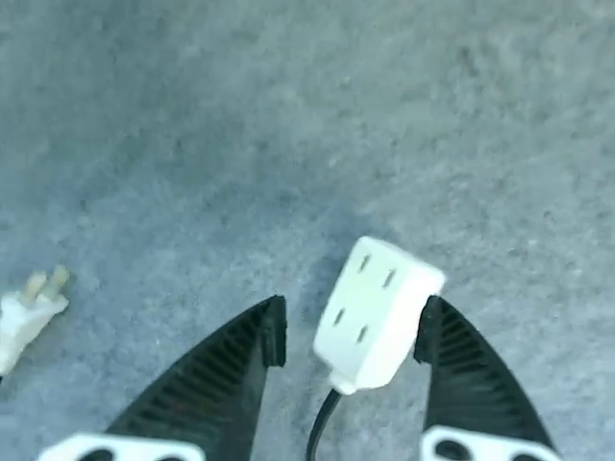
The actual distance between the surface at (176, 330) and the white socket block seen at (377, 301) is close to 9.1 cm.
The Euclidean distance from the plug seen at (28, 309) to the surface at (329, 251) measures 13.3 cm.
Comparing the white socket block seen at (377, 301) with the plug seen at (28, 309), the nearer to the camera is the white socket block.
